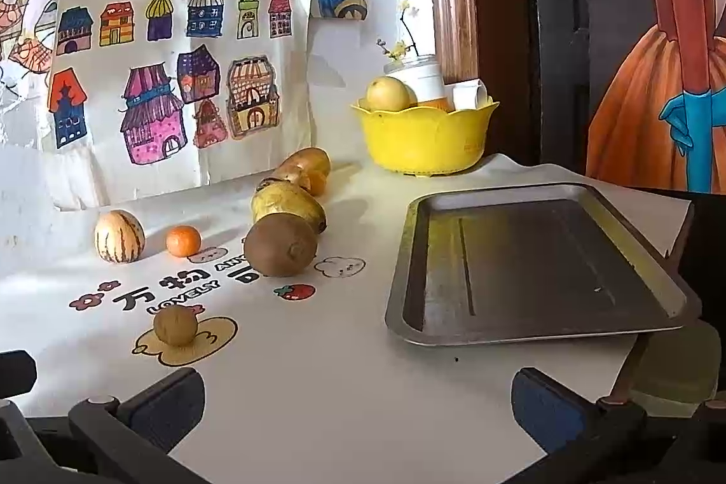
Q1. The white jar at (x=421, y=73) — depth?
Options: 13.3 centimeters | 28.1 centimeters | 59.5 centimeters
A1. 59.5 centimeters

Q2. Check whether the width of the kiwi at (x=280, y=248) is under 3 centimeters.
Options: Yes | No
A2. No

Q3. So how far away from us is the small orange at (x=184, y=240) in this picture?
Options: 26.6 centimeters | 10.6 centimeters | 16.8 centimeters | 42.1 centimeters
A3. 42.1 centimeters

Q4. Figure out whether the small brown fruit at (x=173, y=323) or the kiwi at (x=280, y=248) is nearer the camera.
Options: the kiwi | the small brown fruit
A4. the small brown fruit

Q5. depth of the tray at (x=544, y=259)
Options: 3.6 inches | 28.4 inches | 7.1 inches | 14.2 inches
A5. 14.2 inches

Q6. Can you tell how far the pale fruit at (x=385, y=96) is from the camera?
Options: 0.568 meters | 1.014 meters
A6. 0.568 meters

